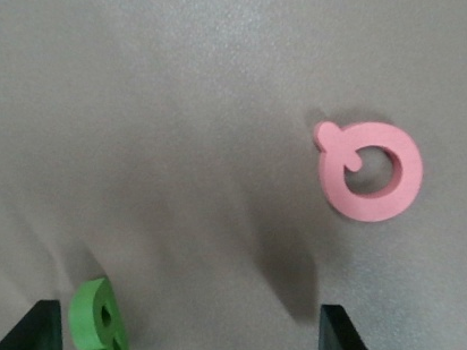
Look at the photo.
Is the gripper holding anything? It doesn't appear to be holding anything.
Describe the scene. A plain grey surface holds a pink foam-like letter that looks like a Q and a green piece that is partly cut off by the bottom edge. Two dark gripper fingers show at the bottom of the view. Soft shadows fall across the surface.
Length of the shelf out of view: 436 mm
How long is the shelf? 436 mm
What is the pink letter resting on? The pink letter is resting on a plain grey surface.
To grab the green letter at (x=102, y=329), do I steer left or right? Left.
